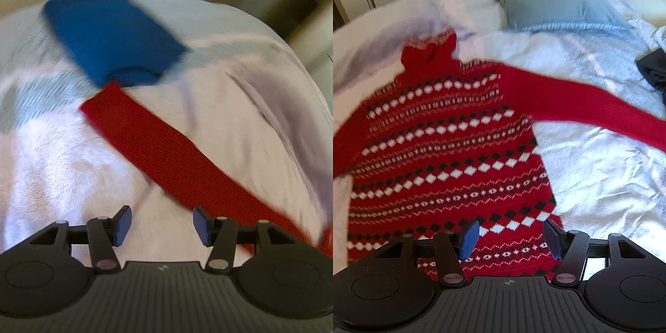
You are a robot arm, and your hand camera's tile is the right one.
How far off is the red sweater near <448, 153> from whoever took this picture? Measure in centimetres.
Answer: 32.1 centimetres.
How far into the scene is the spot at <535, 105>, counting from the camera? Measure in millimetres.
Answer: 357 millimetres.
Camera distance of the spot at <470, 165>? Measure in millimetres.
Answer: 310 millimetres.
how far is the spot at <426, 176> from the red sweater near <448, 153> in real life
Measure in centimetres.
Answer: 5.6 centimetres.
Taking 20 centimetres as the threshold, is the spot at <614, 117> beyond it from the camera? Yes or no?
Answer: Yes.
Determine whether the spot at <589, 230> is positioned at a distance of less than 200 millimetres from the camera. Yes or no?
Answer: No.
